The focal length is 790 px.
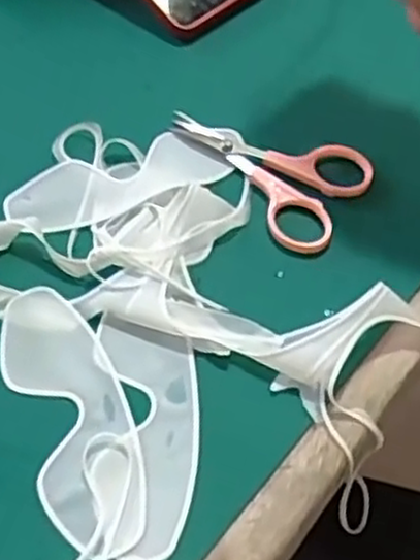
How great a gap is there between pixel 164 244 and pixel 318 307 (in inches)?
3.16

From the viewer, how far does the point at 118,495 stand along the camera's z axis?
1.095 feet

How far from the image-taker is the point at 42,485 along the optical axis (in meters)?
0.34

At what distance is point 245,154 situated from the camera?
415 millimetres

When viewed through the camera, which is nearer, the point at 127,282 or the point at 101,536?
the point at 101,536

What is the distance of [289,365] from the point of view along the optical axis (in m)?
0.35

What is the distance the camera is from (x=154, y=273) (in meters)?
0.38

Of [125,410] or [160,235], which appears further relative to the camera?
[160,235]

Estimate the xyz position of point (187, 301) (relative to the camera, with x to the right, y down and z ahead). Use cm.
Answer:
(-1.1, 1.0, 37.7)

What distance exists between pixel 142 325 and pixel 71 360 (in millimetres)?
35

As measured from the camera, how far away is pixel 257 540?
0.32 metres

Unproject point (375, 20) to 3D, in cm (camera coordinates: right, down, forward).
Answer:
(9.1, -14.4, 42.3)

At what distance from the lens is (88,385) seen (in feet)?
1.18

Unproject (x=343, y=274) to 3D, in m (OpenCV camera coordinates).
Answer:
(0.065, -0.003, 0.382)

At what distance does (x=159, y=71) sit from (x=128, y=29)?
3.7 cm

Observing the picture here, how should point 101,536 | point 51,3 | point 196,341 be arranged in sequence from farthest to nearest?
point 51,3
point 196,341
point 101,536

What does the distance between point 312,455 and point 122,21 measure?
29.0cm

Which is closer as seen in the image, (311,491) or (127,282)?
(311,491)

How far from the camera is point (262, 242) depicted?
393 millimetres

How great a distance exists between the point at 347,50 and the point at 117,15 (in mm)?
147

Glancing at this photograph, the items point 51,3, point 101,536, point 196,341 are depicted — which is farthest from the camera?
point 51,3

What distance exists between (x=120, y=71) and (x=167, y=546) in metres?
0.28

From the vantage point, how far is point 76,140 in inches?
17.10
